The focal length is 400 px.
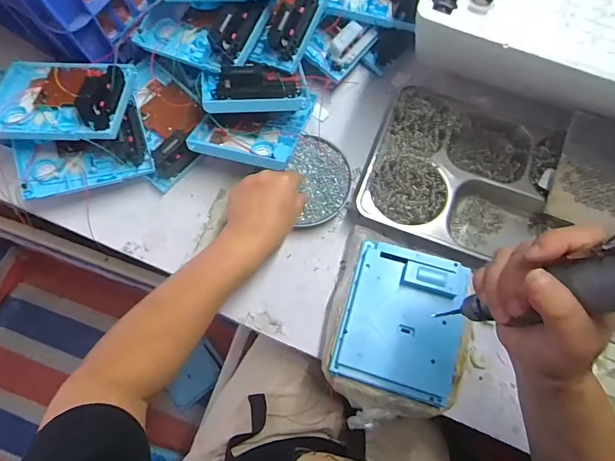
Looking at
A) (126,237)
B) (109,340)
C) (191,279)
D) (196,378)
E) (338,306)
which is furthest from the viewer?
(196,378)

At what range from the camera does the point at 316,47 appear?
1.933ft

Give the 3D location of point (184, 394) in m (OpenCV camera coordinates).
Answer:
(-0.325, 0.434, 1.055)

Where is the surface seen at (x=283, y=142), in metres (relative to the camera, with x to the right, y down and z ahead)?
(-0.032, -0.114, 0.524)

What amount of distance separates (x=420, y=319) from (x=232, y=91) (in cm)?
34.8

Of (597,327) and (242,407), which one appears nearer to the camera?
(597,327)

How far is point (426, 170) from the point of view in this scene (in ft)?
1.750

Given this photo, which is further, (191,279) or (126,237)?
(126,237)

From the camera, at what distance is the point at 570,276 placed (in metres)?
0.251

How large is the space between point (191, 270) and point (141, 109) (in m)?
0.271

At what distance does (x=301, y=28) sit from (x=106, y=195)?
0.344 metres

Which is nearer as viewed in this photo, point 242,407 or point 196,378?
point 242,407

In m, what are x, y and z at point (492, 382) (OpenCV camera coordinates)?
(0.220, 0.182, 0.494)

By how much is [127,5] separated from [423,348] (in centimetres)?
58.6

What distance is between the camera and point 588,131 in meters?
0.539

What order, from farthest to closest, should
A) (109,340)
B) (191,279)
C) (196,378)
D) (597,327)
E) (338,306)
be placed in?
(196,378)
(338,306)
(191,279)
(109,340)
(597,327)

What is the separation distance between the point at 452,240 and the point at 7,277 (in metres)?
1.258

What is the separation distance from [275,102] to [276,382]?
0.366 meters

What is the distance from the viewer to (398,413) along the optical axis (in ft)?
1.499

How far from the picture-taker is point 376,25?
0.582m

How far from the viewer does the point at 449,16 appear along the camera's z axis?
0.428 m

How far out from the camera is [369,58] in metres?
0.632

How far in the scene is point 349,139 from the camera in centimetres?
59.8
